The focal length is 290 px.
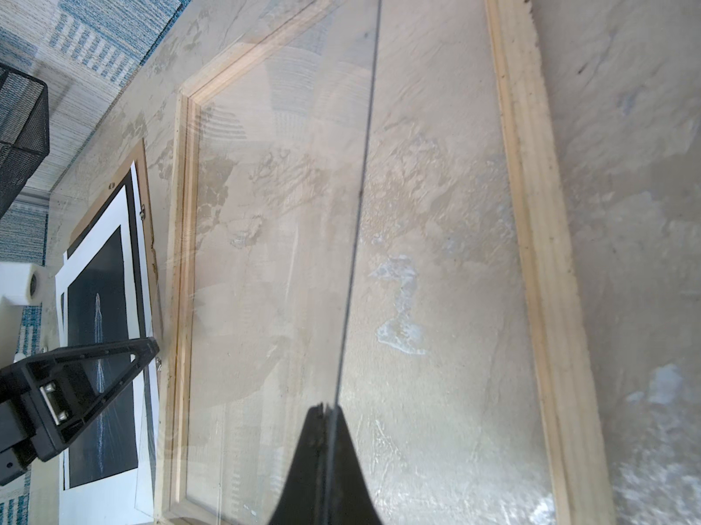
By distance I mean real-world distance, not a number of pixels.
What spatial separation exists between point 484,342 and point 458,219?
0.066 m

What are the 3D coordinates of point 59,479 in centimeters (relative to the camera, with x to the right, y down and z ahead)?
(-46.9, 32.8, 43.6)

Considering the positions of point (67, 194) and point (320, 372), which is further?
point (67, 194)

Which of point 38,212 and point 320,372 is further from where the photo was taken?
point 38,212

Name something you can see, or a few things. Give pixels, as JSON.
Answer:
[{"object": "clear sheet", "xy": [352, 228]}]

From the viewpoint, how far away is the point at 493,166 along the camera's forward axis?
0.175 m

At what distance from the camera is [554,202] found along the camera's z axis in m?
0.159

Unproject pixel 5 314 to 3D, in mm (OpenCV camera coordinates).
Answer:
(-260, 37, 199)

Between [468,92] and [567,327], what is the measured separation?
0.438 feet

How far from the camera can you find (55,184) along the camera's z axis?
64.0 centimetres

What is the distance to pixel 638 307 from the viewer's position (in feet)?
0.462

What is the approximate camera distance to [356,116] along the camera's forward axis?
8.79 inches

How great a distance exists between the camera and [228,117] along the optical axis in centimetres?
30.5

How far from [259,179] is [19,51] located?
511mm

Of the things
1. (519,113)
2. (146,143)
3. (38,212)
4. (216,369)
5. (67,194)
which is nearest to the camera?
(519,113)

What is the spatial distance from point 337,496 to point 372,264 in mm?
150

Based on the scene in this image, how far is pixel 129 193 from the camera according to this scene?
403 millimetres

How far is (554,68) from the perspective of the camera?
165 mm
